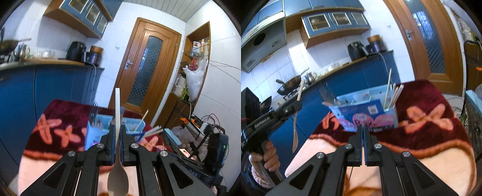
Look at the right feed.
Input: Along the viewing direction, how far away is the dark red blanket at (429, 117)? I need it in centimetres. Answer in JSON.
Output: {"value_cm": 22.9}
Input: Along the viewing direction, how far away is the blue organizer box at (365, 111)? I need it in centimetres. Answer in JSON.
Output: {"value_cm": 22.7}
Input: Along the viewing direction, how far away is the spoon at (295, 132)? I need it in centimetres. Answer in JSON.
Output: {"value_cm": 14.9}
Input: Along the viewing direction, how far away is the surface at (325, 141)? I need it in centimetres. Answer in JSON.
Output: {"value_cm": 30.5}
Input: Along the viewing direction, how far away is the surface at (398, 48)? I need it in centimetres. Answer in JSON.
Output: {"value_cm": 118.9}
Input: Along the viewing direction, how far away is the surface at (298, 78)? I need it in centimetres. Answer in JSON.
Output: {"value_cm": 74.6}
